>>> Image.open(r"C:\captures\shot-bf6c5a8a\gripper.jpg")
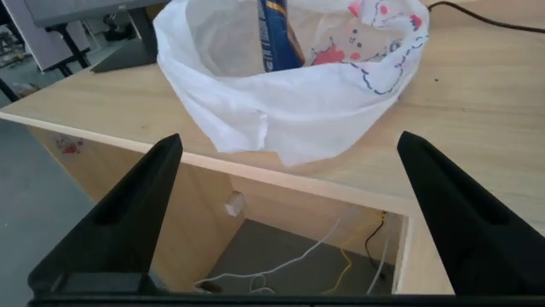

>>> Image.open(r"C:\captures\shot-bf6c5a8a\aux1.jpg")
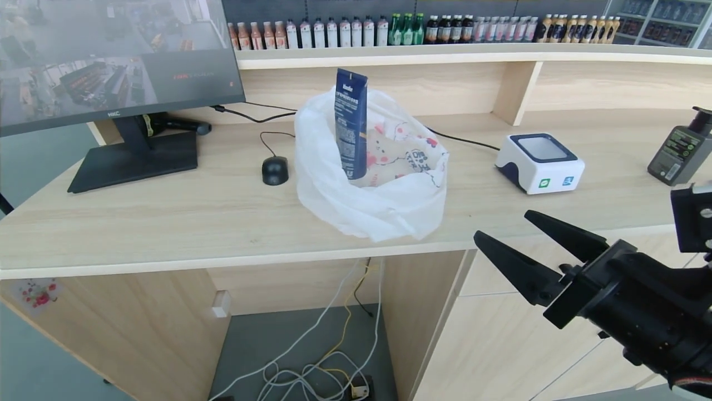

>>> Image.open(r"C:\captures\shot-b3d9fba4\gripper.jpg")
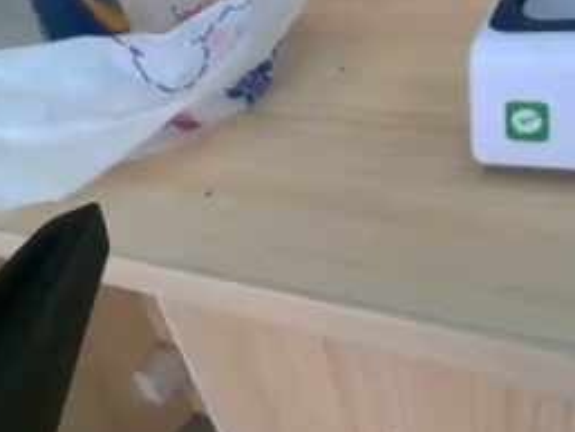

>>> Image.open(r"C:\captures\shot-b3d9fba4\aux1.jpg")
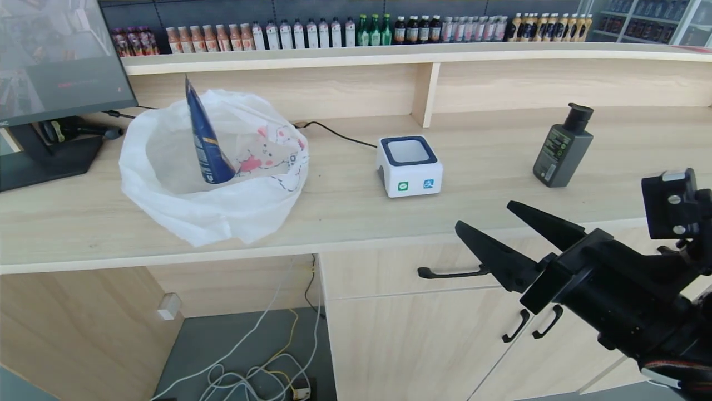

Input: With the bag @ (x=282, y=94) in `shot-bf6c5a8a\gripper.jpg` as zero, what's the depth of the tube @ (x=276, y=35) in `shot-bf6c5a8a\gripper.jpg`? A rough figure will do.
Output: 67 mm.
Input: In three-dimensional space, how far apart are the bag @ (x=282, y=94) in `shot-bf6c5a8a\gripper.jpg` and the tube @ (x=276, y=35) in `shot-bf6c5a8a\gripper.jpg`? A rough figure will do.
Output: 107 mm.
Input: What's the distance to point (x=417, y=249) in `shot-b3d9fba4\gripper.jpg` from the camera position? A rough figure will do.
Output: 292 mm.
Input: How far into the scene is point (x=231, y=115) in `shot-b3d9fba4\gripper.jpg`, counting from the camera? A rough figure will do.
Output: 436 mm.
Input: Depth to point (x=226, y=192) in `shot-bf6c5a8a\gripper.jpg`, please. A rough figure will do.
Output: 1221 mm.
